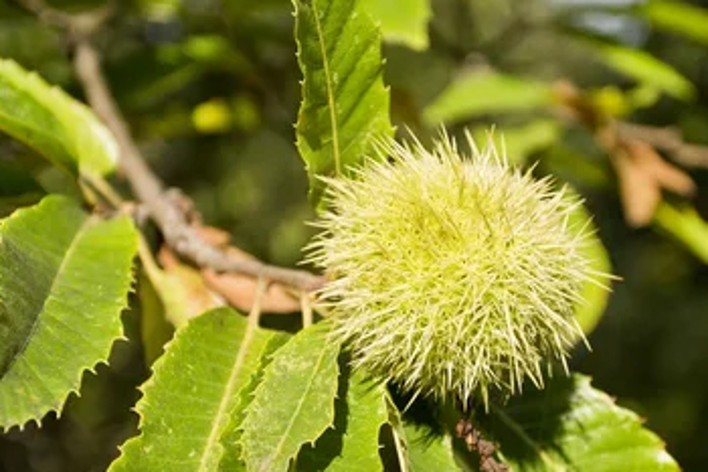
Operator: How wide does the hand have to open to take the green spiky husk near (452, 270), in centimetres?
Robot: About 5.8 centimeters.
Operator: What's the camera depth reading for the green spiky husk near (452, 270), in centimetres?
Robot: About 32.3 centimeters.
